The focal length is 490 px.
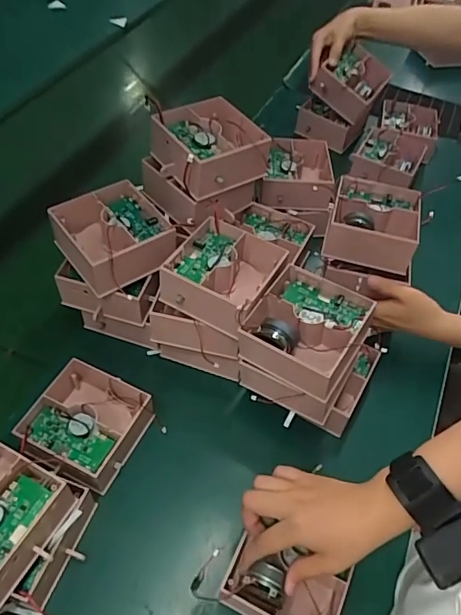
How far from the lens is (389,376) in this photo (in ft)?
1.98

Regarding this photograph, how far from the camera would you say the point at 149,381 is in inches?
24.26

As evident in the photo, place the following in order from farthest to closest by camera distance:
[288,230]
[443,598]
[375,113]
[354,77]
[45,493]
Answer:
[375,113] > [354,77] > [288,230] > [45,493] > [443,598]

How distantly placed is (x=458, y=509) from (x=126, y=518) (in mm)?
307

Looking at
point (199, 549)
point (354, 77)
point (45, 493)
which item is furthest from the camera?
point (354, 77)

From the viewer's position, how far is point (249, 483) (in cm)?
51.8

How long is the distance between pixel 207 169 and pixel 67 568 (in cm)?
41.8

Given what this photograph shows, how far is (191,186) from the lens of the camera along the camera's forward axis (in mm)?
544

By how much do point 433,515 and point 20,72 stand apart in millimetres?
1292

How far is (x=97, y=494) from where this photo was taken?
48.9 cm

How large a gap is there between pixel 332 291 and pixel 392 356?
160 millimetres

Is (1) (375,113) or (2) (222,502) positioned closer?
(2) (222,502)

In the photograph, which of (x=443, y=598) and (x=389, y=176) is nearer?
(x=443, y=598)

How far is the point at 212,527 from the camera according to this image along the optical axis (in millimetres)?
490

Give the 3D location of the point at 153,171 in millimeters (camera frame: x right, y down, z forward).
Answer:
(-90, -159, 582)

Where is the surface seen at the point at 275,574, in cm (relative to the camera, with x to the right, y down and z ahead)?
(3.8, 22.6, 40.7)

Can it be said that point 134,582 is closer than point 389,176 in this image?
Yes

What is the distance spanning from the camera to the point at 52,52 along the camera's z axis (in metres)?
1.20

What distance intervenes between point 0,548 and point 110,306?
264mm

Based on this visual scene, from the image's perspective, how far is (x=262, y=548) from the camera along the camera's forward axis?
0.40 m

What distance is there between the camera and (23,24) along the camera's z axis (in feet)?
3.88

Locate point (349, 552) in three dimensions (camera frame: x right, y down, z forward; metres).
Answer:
(0.094, 0.194, 0.380)

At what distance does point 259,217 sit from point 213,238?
0.12m
